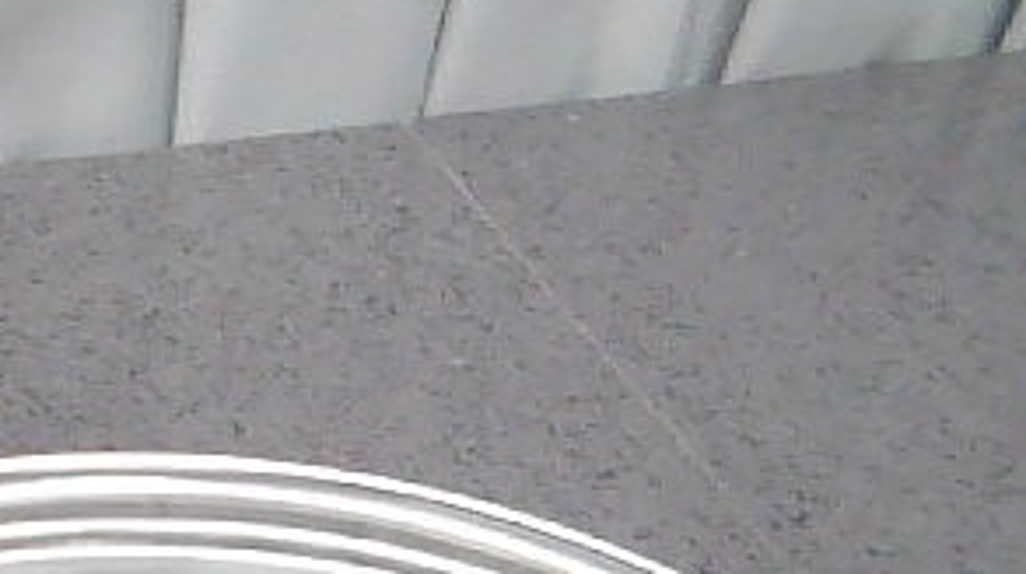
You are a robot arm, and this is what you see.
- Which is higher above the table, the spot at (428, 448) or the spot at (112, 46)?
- the spot at (112, 46)
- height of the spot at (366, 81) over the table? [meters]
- around 0.015 metres
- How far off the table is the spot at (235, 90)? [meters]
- around 0.017 metres
